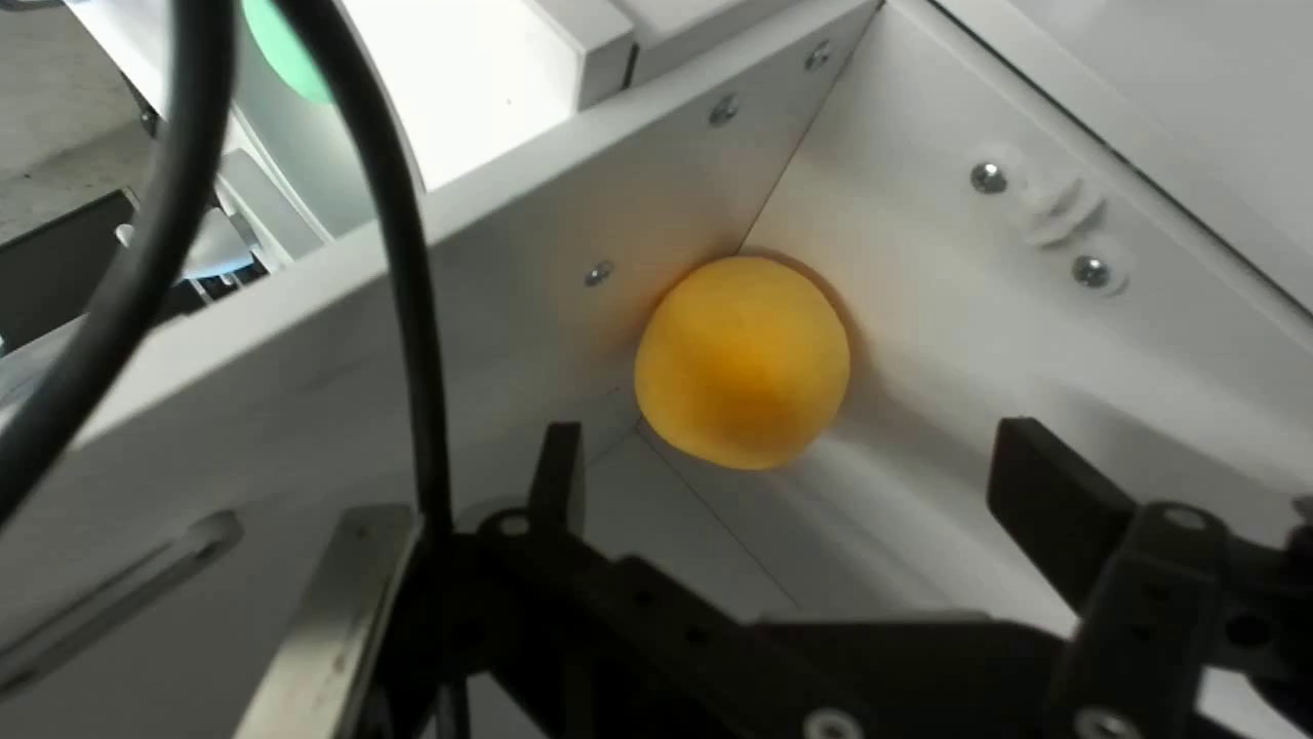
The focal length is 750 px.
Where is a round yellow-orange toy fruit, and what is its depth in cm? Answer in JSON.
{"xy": [742, 361], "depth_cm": 22.1}
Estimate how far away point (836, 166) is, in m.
0.212
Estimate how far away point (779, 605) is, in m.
0.378
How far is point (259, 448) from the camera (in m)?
0.127
